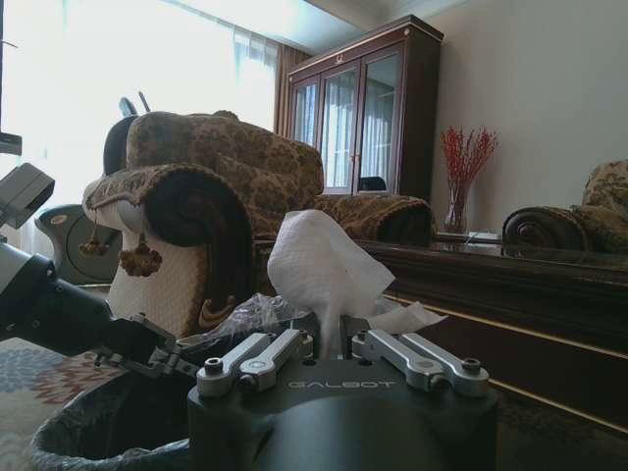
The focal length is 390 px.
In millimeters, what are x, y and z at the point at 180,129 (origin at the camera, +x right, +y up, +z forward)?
(-522, 438, 1539)

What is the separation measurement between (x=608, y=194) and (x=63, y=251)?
3026 millimetres

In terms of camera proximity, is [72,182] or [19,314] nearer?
[19,314]

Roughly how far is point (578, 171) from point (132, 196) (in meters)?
2.388

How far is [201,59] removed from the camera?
11.262ft

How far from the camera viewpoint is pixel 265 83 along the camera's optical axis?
3829mm

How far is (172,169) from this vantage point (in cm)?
92.2

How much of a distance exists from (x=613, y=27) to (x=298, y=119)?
2472 mm

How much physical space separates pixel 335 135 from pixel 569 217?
220.3 cm

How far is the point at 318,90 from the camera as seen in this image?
351.1cm

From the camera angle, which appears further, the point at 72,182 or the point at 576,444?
the point at 72,182

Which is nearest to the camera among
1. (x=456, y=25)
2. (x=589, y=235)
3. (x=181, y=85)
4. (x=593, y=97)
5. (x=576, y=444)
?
(x=576, y=444)

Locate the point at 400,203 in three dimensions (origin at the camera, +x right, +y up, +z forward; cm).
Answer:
(35.1, 13.2, 148.1)

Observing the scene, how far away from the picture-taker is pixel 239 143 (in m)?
1.711

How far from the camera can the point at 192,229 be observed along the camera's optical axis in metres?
0.994

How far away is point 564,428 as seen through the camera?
1.053 m

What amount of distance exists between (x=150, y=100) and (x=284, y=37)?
142.2 centimetres

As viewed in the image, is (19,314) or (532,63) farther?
(532,63)

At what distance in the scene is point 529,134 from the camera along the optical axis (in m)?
2.423

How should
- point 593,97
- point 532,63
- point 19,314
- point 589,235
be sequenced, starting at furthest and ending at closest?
point 532,63
point 593,97
point 589,235
point 19,314

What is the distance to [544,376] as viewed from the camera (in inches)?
20.64

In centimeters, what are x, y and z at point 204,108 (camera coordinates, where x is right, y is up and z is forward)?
(-94.2, 115.9, 342.4)

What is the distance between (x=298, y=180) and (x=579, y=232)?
1208mm
